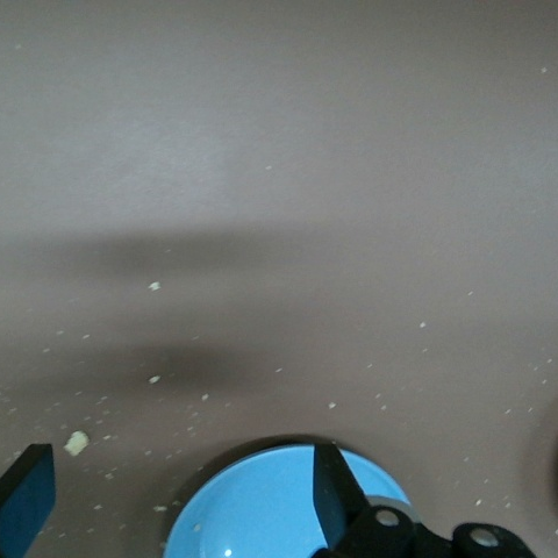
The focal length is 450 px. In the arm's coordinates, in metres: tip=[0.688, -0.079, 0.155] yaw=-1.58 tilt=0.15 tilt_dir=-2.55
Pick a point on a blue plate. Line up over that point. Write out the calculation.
Blue plate: pixel (254, 510)
Where the gripper would land: (179, 323)
Offset right in the image ≈ 0.053 m
Offset up in the image ≈ -0.155 m
Image right, in the arm's axes = (cos(yaw), sin(yaw)) = (cos(-1.58), sin(-1.58)) = (-0.009, -1.000)
Image up, in the arm's axes = (-sin(yaw), cos(yaw)) = (1.000, -0.009)
Move = offset right × image right + offset up × image up = 0.053 × (-0.009, -1.000) + (-0.155) × (1.000, -0.009) = (-0.155, -0.052) m
Target = tip + move = (0.688, -0.079) + (-0.155, -0.052) = (0.533, -0.131) m
Length of the move = √((-0.155)² + (-0.052)²) = 0.163 m
Lined up before the move (within 0.02 m)? 0.163 ≥ 0.02, so no
